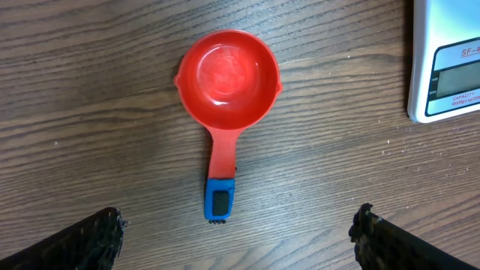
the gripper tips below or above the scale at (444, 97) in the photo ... Below.
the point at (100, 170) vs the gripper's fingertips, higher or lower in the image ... Higher.
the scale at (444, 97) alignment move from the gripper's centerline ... 16.2 centimeters to the right, 1.5 centimeters up.
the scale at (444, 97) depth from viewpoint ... 19.2 centimeters.
